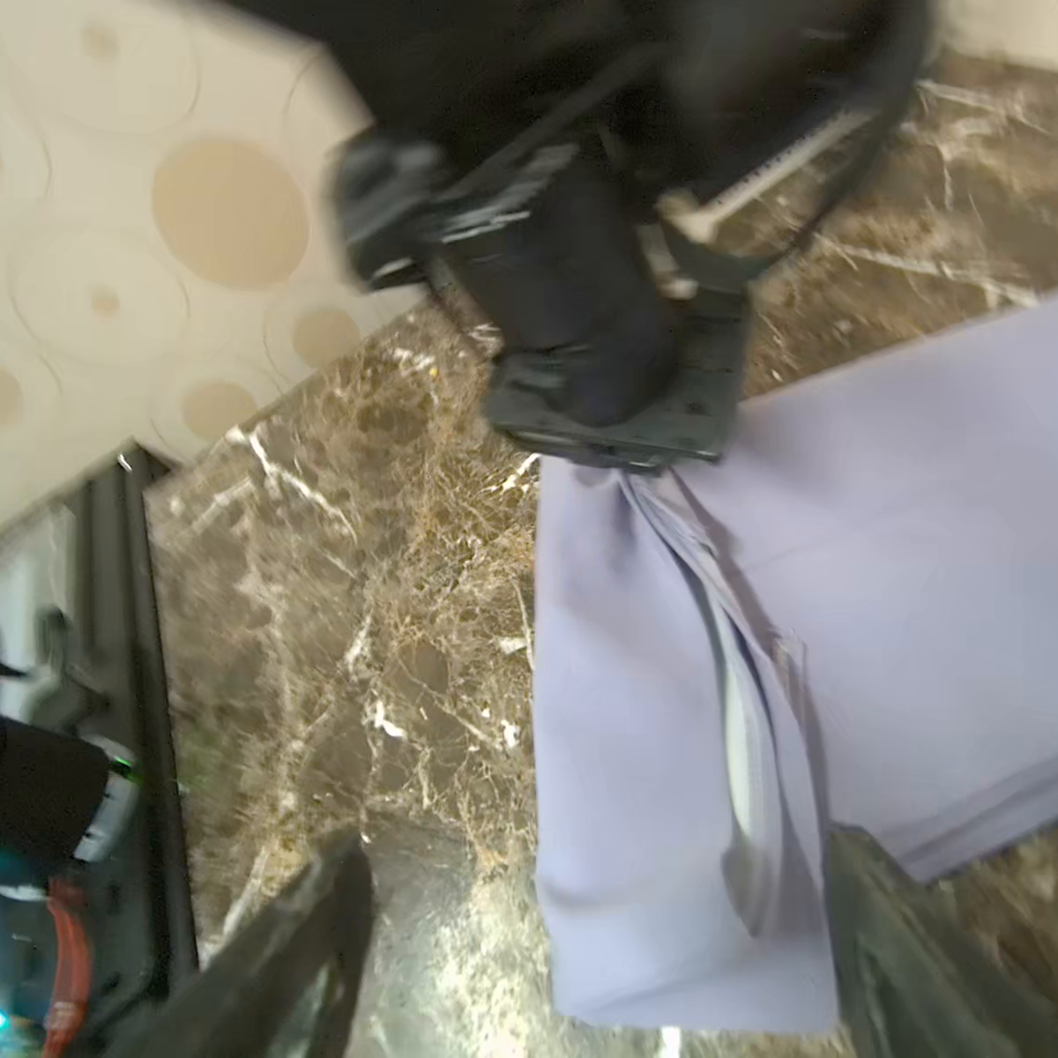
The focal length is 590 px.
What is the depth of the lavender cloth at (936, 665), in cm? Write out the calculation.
Real size ≈ 22.0 cm
Endpoints: (838, 370), (997, 847)
Size in the image = √((997 - 838)² + (847 - 370)²) = 503 px
Depth = focal length · real size / size in the image = 590 · 22.0 / 503 = 25.8 cm
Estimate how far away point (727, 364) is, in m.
0.22
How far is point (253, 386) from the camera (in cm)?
53.5
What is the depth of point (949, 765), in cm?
21.9
